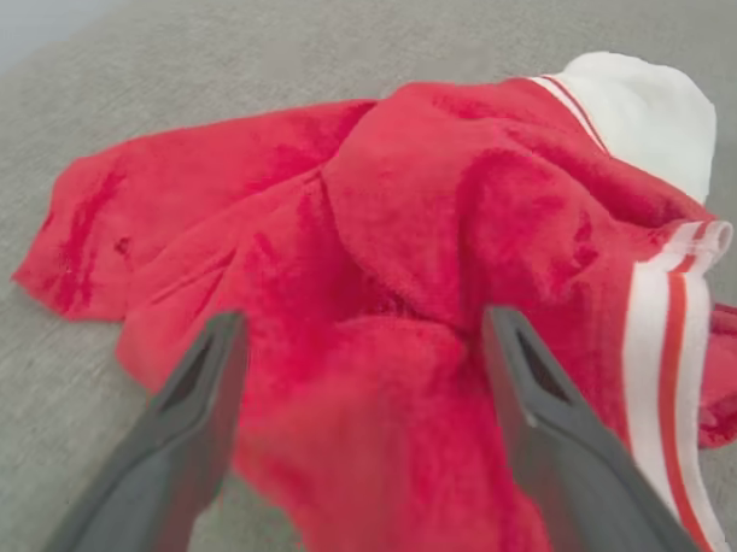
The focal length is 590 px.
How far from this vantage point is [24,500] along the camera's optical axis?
18.3 centimetres

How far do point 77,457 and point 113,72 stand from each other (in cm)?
21.1

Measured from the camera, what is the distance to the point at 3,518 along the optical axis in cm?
18.0

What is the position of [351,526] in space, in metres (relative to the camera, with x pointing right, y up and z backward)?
(-0.004, -0.059, -0.145)

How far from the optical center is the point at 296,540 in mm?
181

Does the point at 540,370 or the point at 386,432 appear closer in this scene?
the point at 540,370

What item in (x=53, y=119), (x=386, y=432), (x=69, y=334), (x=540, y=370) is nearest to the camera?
(x=540, y=370)

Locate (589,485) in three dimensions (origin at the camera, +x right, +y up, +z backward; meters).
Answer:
(0.026, -0.024, -0.071)

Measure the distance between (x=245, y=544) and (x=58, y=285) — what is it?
114mm

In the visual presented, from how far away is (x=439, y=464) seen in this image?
0.143 meters

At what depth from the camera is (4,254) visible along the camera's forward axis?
23.9cm

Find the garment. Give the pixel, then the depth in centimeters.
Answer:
(451, 206), 15.5 centimeters

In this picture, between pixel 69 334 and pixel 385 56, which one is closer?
pixel 69 334

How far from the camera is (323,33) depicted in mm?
346

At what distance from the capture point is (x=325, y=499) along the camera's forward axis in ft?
0.483

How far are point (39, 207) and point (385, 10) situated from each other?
235 millimetres

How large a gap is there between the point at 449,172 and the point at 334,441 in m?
0.073

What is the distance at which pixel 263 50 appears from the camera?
0.332m
